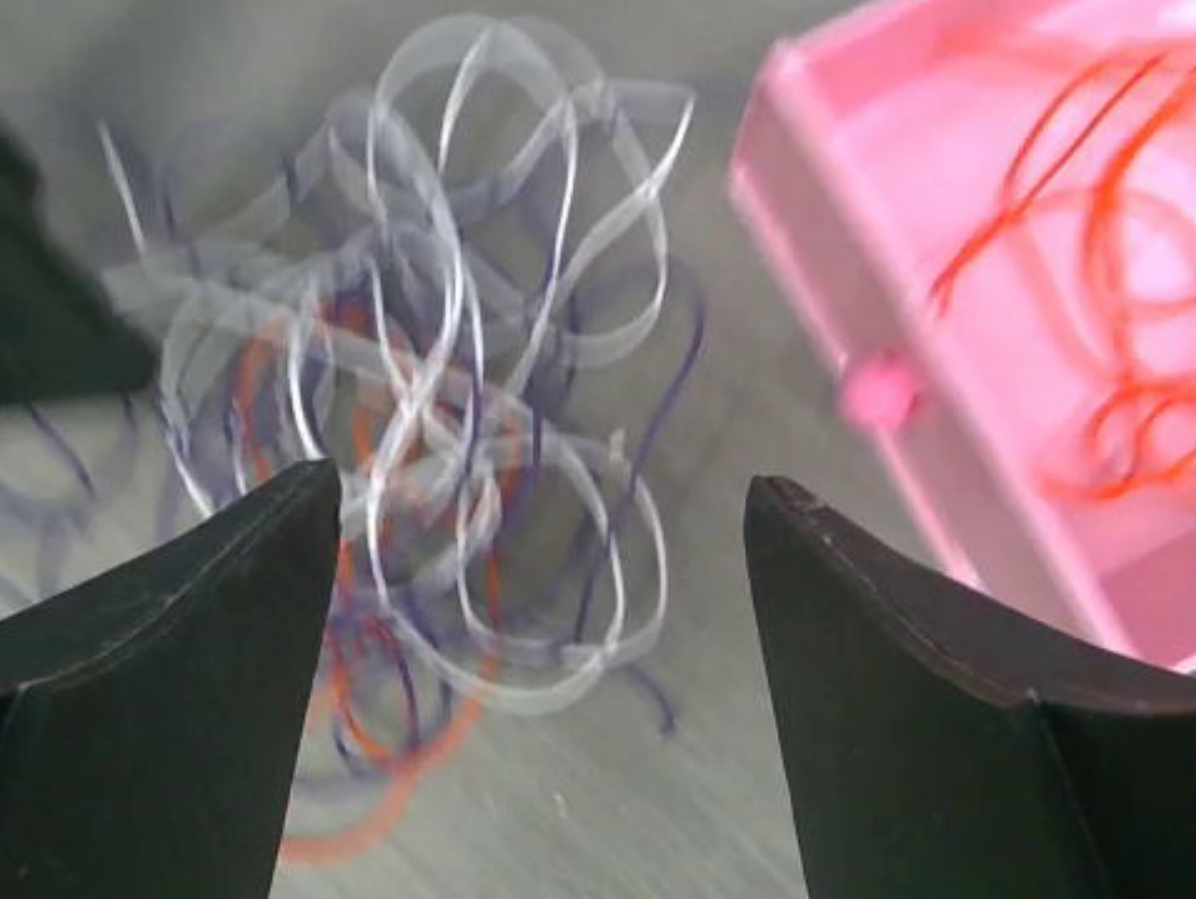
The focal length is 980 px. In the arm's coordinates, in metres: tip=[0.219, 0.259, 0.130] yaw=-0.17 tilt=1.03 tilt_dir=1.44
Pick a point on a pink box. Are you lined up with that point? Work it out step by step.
Pink box: pixel (884, 133)
Spot straight below the gripper: (567, 510)
Gap right in the picture ≈ 0.088 m
Gap up in the picture ≈ 0.105 m
Picture right, in the arm's axes = (cos(yaw), sin(yaw)) = (cos(-0.17), sin(-0.17)) = (0.986, -0.169)
Picture up, in the arm's axes = (-sin(yaw), cos(yaw)) = (0.169, 0.986)
Move = gap right * picture right + gap up * picture up = 0.088 * (0.986, -0.169) + 0.105 * (0.169, 0.986) = (0.105, 0.089) m
New position = tip + move = (0.219, 0.259) + (0.105, 0.089) = (0.324, 0.348) m
Length of the move = sqrt(0.105^2 + 0.089^2) = 0.138 m
Lined up (within 0.02 m)? 0.138 >= 0.02, so no
